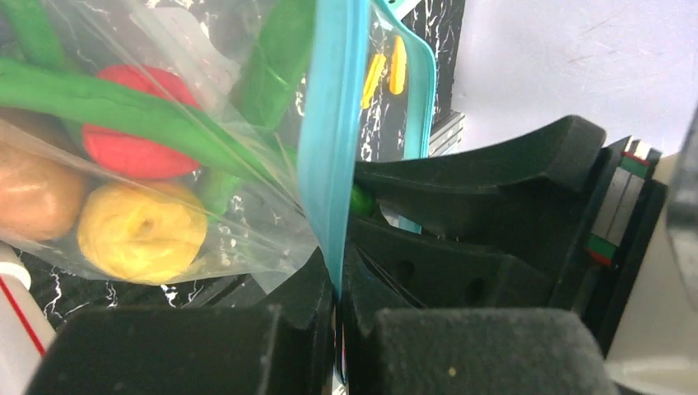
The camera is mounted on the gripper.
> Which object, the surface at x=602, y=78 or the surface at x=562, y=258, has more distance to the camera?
surface at x=602, y=78
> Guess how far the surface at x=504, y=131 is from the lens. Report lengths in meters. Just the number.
0.725
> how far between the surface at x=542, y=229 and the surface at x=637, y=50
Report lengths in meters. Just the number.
0.621
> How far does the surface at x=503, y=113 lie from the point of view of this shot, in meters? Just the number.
0.707
